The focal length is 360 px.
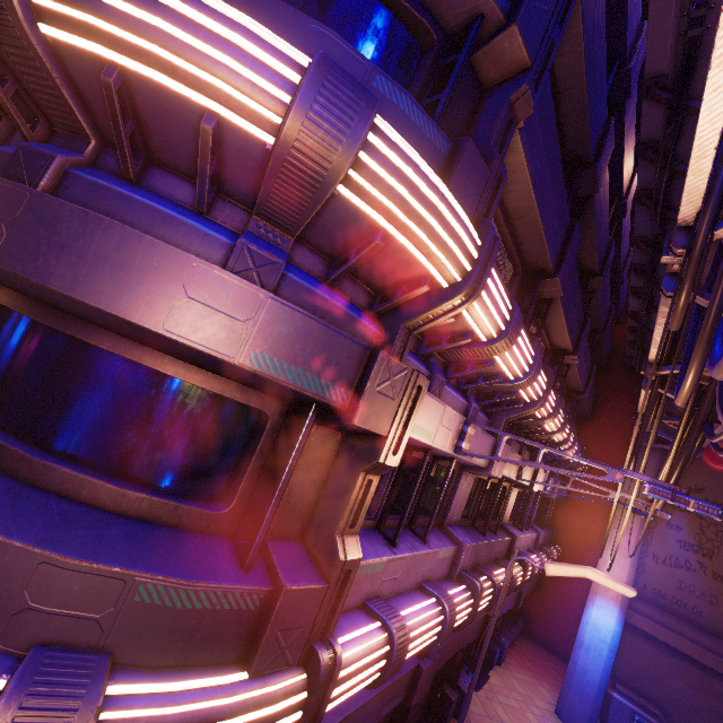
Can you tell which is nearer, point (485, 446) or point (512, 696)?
point (485, 446)

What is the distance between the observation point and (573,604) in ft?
58.9

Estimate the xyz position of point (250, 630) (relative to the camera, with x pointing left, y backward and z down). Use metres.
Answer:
(0.96, -3.12, 2.33)

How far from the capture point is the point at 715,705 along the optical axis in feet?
42.8

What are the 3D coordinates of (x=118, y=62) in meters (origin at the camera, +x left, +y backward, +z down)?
(1.75, -2.59, -2.14)

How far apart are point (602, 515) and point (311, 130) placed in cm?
2250

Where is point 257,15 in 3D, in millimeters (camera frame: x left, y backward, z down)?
(884, -3059, -2930)

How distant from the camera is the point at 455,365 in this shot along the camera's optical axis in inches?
243

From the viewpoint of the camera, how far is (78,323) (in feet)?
10.4

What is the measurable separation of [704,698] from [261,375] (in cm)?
2082

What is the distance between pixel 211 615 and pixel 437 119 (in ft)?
16.9

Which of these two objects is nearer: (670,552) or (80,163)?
(80,163)

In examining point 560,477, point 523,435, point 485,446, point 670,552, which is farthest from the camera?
point 560,477

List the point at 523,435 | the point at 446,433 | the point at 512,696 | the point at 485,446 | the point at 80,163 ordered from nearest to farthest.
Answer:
1. the point at 80,163
2. the point at 446,433
3. the point at 485,446
4. the point at 523,435
5. the point at 512,696

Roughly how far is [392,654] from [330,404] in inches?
136

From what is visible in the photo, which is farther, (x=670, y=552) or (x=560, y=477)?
(x=560, y=477)

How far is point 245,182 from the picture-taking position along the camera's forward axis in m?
3.18

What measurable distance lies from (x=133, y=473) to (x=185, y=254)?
2042 mm

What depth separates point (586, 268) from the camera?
12.5 metres

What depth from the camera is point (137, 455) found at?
10.8ft

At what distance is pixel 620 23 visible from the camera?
8.42m

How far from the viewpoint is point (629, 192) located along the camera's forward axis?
13008 mm

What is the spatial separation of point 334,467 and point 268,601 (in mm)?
1332
